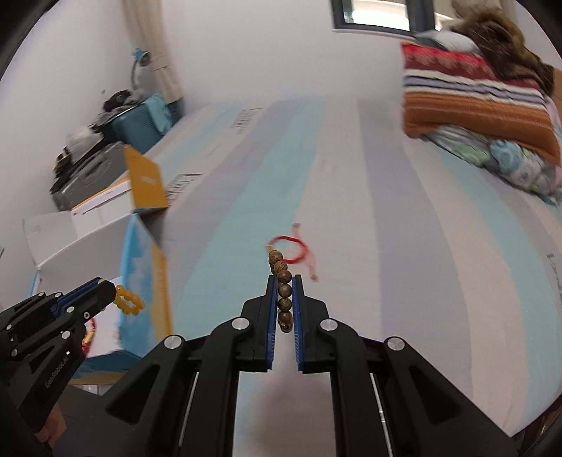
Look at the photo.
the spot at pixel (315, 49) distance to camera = 0.814 meters.
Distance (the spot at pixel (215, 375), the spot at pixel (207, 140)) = 0.936 meters.
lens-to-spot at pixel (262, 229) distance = 0.401 meters.
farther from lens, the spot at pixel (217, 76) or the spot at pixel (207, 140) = The spot at pixel (217, 76).
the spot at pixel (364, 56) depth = 0.782 meters.
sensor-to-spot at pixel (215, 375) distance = 0.047 meters.
